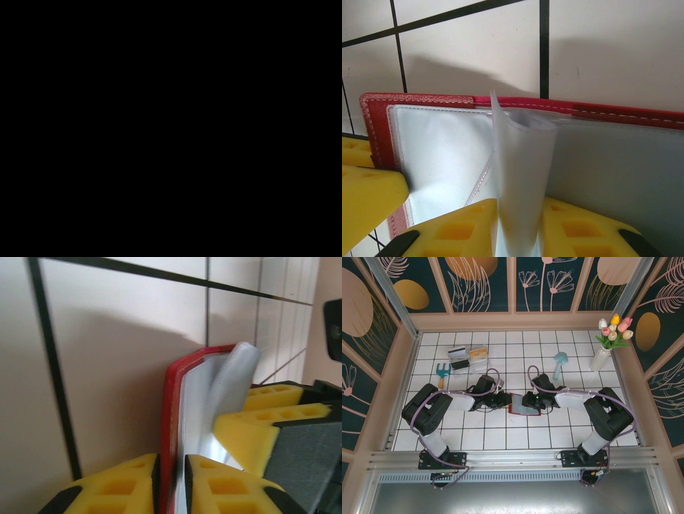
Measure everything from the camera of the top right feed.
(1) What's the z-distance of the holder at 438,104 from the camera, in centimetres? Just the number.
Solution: 9.7
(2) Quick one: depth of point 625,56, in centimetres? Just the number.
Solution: 6.7
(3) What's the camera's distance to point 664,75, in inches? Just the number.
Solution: 2.5
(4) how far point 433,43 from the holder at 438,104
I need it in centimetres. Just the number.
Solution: 4.0
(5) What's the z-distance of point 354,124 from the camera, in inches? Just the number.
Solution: 7.7
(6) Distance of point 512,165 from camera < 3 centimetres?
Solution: no
